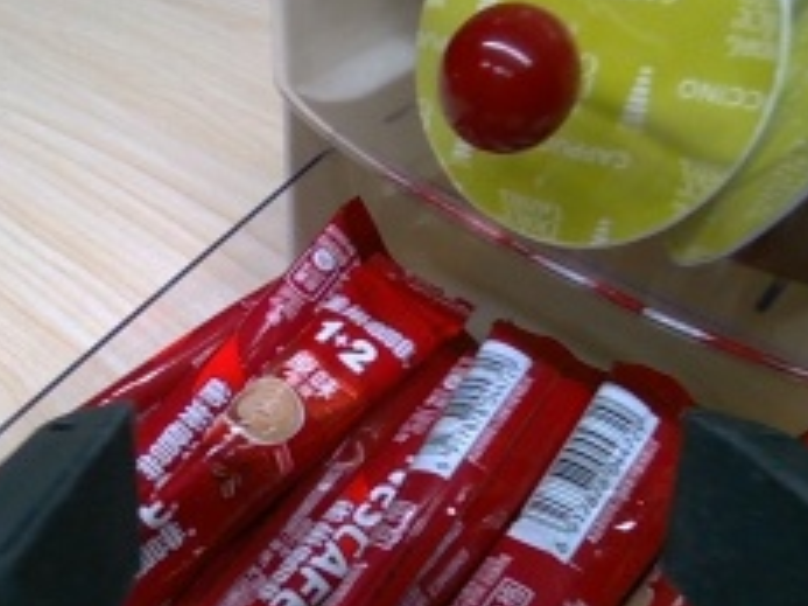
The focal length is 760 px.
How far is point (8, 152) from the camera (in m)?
0.31
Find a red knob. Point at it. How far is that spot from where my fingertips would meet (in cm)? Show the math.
Where the fingertips would meet: pixel (387, 436), depth ≈ 11.2 cm
Red knob: pixel (508, 75), depth ≈ 9.0 cm
Forward = object depth − fingertip depth = 9.0 − 11.2 = -2.2 cm
Right of the fingertips ≈ 1.3 cm
Down from the fingertips ≈ -4.4 cm
Distance = √(forward² + right² + down²) = √((-2.2)² + 1.3² + (-4.4)²) = 5.1 cm
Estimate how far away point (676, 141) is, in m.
0.11
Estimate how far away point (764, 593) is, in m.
0.07
